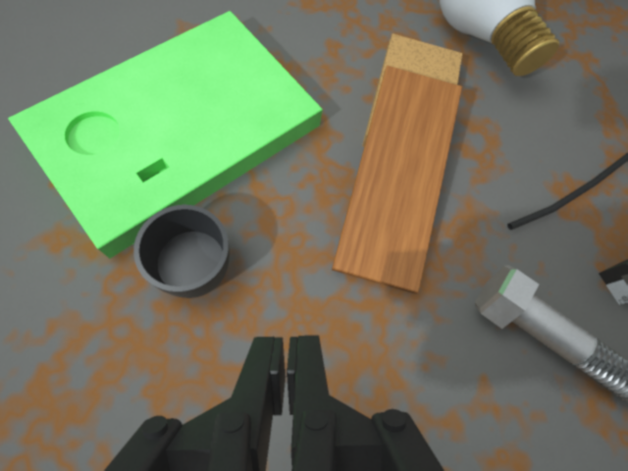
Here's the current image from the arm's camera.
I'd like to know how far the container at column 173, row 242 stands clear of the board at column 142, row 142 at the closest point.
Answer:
0.2 inches.
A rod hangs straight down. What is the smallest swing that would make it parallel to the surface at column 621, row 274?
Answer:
0°.
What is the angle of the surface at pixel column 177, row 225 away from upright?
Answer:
6°.
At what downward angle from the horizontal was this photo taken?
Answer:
68°.
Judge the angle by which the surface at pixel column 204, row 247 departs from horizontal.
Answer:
0°.
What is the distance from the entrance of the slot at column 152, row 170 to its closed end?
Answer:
0.3 inches.
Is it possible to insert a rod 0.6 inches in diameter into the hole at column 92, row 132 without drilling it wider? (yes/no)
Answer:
Yes.
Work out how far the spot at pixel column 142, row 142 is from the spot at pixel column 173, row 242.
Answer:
2.0 inches.
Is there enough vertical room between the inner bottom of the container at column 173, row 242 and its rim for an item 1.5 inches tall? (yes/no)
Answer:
No.
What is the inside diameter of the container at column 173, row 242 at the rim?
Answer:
1.3 inches.
